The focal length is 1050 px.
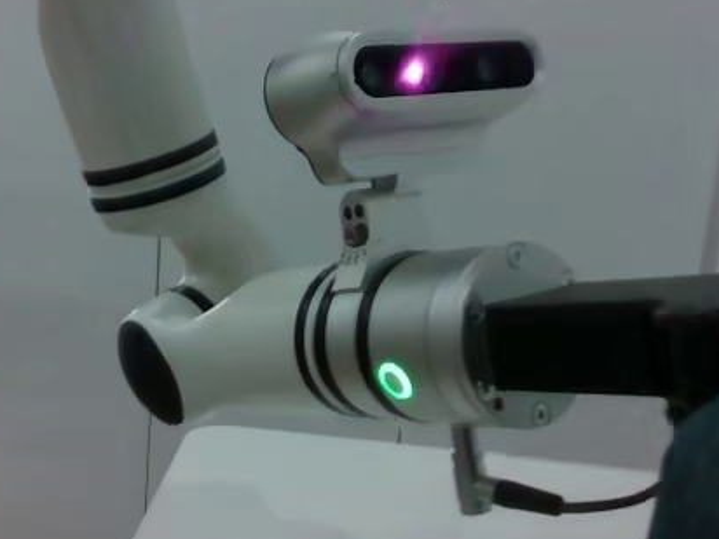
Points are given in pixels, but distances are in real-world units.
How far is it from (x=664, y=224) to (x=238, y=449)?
0.761 meters

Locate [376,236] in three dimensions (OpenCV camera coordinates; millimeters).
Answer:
(6, -13, 405)

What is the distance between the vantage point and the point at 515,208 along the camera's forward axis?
50.24 inches

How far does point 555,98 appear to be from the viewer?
1243mm

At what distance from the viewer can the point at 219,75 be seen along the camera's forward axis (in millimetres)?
1277

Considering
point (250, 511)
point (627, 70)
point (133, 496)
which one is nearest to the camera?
point (250, 511)

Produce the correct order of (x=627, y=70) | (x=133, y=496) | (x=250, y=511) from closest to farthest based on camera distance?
(x=250, y=511) < (x=627, y=70) < (x=133, y=496)

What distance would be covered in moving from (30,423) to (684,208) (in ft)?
3.174

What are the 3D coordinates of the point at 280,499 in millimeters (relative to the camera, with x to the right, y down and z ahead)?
(-44, 129, 587)

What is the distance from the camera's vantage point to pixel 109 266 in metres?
1.464

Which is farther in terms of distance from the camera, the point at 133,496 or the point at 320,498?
the point at 133,496

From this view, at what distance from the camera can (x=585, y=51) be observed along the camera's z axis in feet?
4.027

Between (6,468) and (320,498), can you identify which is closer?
(320,498)

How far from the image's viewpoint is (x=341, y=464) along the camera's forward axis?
646 mm

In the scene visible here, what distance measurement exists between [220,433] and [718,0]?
0.816m

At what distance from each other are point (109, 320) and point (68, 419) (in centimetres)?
17.9

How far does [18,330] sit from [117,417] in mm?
193

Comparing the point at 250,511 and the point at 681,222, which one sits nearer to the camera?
the point at 250,511

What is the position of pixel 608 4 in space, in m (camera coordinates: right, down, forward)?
(0.276, -0.296, 1.213)

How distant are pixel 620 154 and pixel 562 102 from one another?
3.54 inches

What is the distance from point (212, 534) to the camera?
21.08 inches

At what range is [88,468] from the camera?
5.132 ft

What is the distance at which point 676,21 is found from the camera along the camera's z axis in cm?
120.9
